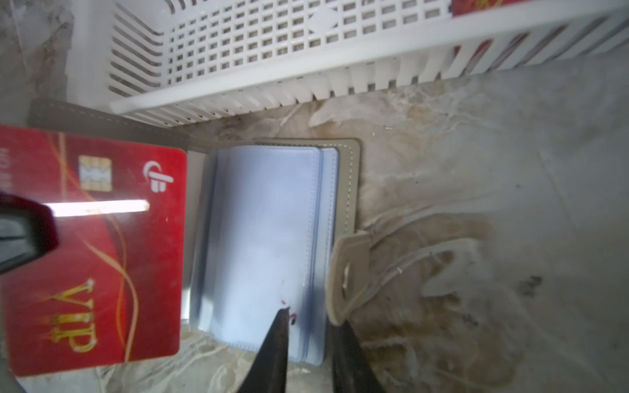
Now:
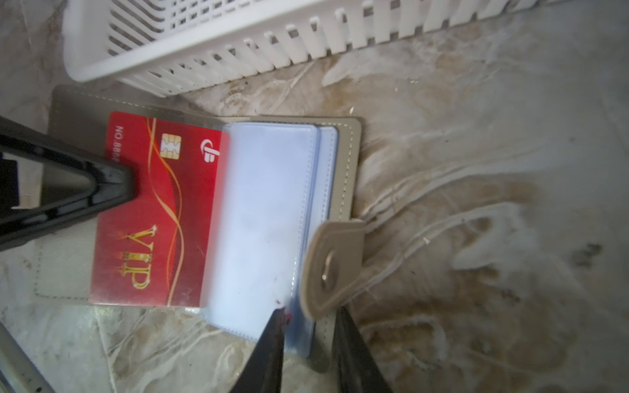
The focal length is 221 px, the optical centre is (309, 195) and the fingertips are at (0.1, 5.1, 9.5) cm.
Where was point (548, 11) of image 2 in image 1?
[499, 76]
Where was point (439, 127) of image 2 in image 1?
[410, 170]
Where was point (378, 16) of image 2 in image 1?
[355, 70]
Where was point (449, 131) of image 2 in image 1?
[419, 173]
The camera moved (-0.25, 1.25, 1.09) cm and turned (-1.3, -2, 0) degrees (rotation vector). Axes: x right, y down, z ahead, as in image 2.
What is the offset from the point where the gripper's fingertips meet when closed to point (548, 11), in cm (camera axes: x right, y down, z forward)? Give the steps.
In image 1: (499, 76)
Lens distortion: small
Without the rotation = (499, 76) rotated by (1.3, 2, 0) degrees = (515, 66)
Parallax in y = 66 - 11 = 55 px
Pixels from centre = 66 - 195 = -129 px
Depth = (focal length * move down - pixels from centre * move ahead) / parallax = (221 * 1.25 - (-129) * 1.09) / 55 = (276.25 - (-140.61)) / 55 = 416.86 / 55 = 7.6 cm
Right of the camera ≈ 8.2 cm
Down from the camera ≈ -5.9 cm
Offset = (right, down, depth) - fingertips = (8.2, -5.9, 7.6) - (0.1, 5.1, 9.5) = (8.1, -11.0, -1.9) cm
Is that point where the fingertips would close? no
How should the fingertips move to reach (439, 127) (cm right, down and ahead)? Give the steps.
In image 1: (410, 170)
Lens distortion: small
Without the rotation = (410, 170) rotated by (1.3, 2, 0) degrees = (420, 164)
Parallax in y = 164 - 127 = 37 px
Pixels from centre = 164 - 195 = -31 px
Depth = (focal length * move down - pixels from centre * move ahead) / parallax = (221 * 1.25 - (-31) * 1.09) / 37 = (276.25 - (-33.79)) / 37 = 310.04 / 37 = 8.4 cm
Right of the camera ≈ 4.9 cm
Down from the camera ≈ -2.4 cm
Offset = (right, down, depth) - fingertips = (4.9, -2.4, 8.4) - (0.1, 5.1, 9.5) = (4.8, -7.5, -1.1) cm
Is that point where the fingertips would close? no
